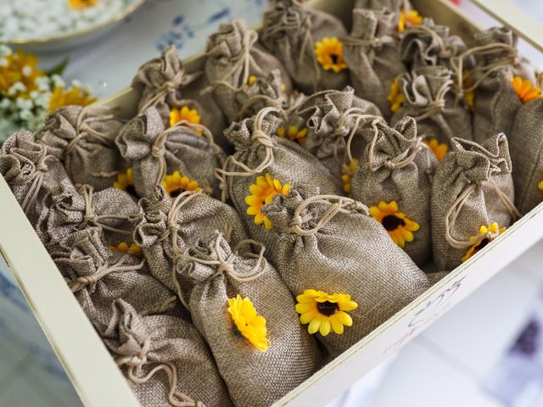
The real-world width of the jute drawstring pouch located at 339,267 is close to 8.3 cm.
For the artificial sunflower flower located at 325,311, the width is 3.9 cm.
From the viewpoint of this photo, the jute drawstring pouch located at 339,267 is 70.3 cm away.
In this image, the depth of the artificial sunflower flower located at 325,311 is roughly 69.8 cm.
